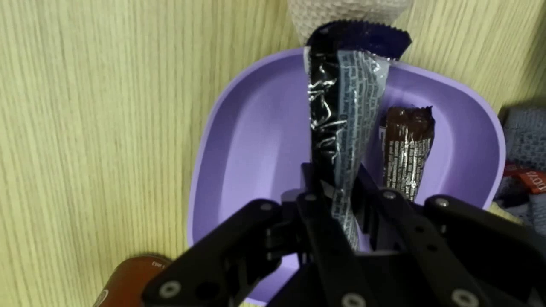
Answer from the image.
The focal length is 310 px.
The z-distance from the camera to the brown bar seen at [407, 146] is 17.8 centimetres.
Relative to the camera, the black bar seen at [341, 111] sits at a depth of 13.9 centimetres.
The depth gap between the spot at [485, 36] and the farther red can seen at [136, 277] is 3.1 centimetres.
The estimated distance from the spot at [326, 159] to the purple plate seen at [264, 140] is 7.0 centimetres.
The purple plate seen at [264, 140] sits 20.8 centimetres from the camera.
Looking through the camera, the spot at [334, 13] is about 15.1 centimetres away.
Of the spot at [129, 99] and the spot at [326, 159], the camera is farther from the spot at [129, 99].
